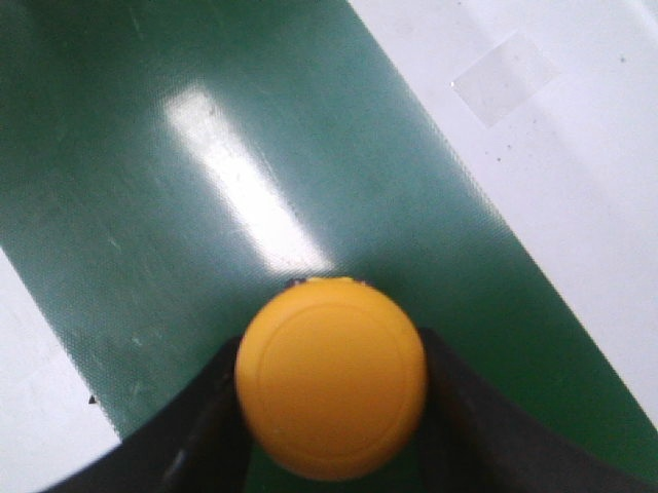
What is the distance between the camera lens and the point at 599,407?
0.169 metres

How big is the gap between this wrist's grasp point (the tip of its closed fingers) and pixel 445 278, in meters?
0.072

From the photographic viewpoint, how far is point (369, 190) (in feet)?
0.582

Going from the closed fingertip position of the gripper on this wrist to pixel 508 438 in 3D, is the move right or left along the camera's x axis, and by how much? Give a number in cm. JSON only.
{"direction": "right", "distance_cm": 2.3}

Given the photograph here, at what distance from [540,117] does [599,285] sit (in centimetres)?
8.8

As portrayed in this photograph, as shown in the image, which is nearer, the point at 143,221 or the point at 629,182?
the point at 143,221

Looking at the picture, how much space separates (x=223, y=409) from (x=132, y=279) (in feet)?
0.325

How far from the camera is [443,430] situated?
3.47 inches

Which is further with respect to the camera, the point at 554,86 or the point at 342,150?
the point at 554,86

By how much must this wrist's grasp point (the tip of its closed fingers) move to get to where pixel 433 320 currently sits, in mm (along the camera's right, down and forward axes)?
(34, -3, 56)

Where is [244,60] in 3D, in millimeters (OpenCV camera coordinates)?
(-29, -63, 183)

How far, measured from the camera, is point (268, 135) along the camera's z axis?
18.0 cm

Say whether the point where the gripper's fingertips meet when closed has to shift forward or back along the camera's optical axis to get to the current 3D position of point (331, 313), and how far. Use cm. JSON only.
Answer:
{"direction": "back", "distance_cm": 2.0}

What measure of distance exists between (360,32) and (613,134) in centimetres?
15.3

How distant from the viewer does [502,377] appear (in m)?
0.170

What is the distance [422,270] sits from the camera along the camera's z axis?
175 millimetres

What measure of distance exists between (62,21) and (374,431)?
0.586ft

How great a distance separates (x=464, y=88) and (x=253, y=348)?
0.206 m

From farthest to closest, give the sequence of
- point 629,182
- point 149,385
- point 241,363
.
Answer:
point 629,182
point 149,385
point 241,363

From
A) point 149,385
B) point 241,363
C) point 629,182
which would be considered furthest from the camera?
point 629,182

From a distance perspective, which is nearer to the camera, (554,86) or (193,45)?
(193,45)

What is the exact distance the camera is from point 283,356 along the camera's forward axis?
0.094m

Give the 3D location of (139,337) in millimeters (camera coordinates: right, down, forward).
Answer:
(-62, 34, 169)

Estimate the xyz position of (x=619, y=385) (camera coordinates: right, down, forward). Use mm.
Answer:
(98, 50, 170)

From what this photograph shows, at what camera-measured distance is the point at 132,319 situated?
169 mm

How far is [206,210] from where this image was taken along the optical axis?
17.5cm

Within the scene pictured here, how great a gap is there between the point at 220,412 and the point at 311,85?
0.129 m
